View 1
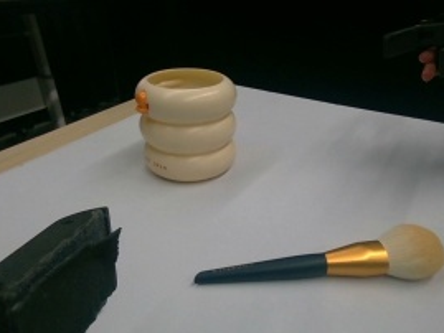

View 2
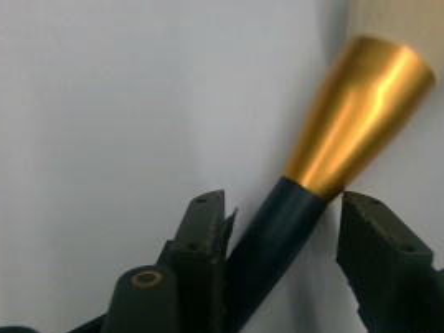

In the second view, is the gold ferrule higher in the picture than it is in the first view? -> Yes
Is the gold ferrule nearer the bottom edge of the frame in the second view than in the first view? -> No
